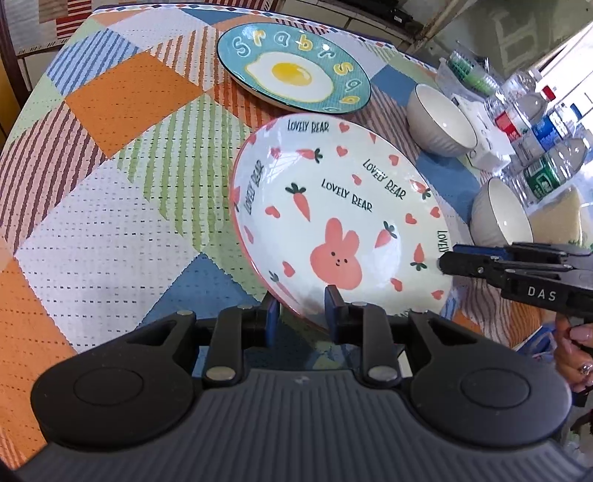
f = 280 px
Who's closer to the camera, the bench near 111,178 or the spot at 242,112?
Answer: The bench near 111,178.
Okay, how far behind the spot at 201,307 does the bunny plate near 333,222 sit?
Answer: 35mm.
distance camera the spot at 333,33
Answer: 428mm.
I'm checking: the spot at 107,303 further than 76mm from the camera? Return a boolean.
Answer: True
